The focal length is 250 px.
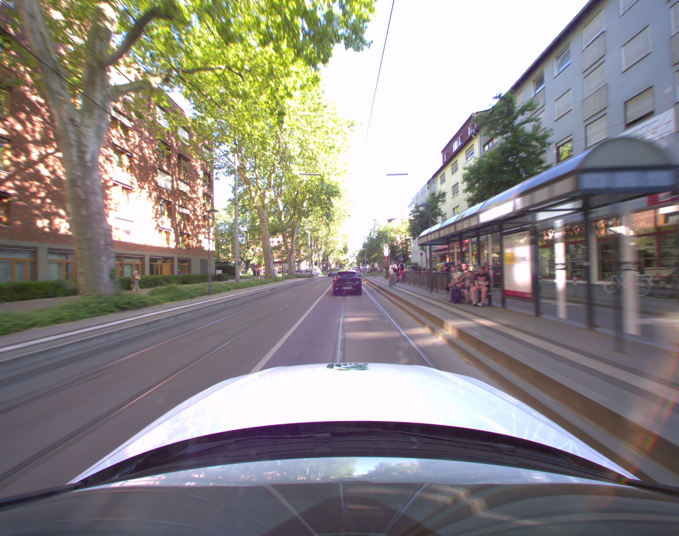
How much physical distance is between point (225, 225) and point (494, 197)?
7211 cm

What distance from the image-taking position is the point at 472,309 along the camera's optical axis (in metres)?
7.02

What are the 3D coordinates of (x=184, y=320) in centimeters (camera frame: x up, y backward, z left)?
(-155, -739, 465)

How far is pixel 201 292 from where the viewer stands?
42.8 feet

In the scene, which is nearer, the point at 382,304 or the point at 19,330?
the point at 19,330

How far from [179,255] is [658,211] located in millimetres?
36623

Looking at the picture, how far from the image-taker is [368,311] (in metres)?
8.98

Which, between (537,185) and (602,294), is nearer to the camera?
(537,185)

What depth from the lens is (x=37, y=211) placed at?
1578 centimetres

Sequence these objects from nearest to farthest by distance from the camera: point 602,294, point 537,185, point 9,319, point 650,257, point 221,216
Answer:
point 537,185 → point 9,319 → point 602,294 → point 650,257 → point 221,216

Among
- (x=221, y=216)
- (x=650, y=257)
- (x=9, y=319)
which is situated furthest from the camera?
(x=221, y=216)

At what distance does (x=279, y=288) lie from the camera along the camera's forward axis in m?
18.7

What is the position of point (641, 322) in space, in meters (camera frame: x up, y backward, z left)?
(-1.31, -6.04, -7.05)

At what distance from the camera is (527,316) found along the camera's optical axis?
597 centimetres

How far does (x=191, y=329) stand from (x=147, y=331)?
97 cm

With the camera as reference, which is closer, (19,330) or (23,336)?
(23,336)

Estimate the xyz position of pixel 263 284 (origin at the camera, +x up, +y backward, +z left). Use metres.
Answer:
(-1.50, -21.96, 6.98)

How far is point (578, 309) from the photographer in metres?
7.73

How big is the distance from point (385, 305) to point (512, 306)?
4250 mm

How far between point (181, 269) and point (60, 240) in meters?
13.0

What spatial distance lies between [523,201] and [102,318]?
1060 centimetres

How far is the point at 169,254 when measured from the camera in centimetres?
2749

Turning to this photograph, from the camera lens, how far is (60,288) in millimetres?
15232
